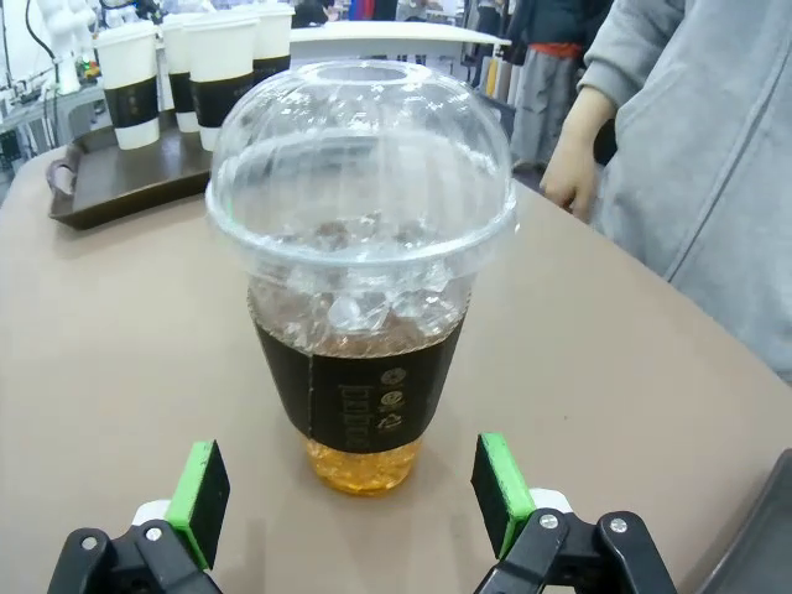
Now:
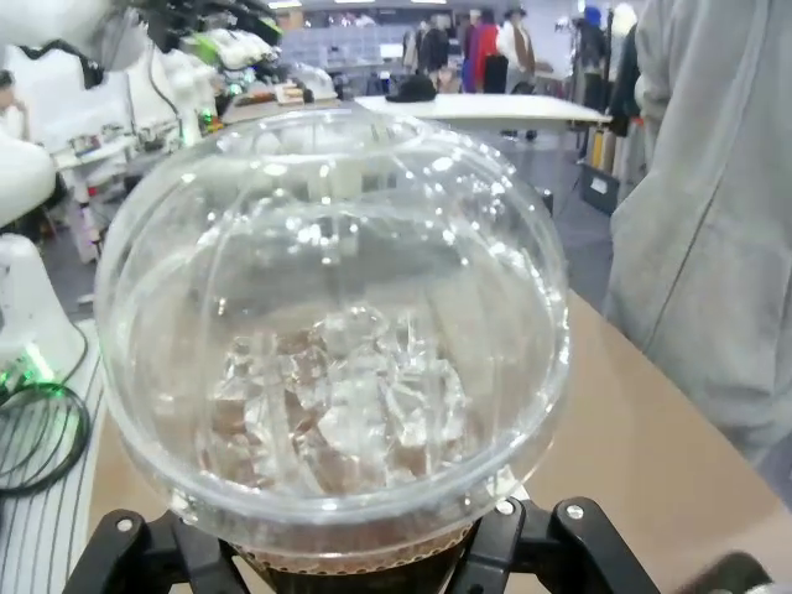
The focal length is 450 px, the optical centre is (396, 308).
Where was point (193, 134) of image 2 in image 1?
[72, 79]
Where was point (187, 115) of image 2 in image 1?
[64, 59]
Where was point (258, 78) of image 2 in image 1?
[138, 16]
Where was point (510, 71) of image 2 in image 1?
[400, 6]
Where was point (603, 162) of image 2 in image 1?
[497, 91]
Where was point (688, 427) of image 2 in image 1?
[682, 314]
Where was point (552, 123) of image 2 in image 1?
[449, 45]
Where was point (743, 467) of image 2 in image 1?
[750, 356]
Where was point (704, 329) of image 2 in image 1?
[680, 205]
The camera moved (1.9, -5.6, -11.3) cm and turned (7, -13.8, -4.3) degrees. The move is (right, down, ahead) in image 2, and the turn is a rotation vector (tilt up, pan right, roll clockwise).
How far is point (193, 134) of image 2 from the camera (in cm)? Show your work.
Same point in image 1: (72, 79)
Lens distortion: too large to triangulate
Estimated depth ≈ 205.1 cm
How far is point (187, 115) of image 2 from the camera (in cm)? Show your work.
Same point in image 1: (64, 59)
Lens distortion: too large to triangulate
Estimated depth ≈ 199.7 cm
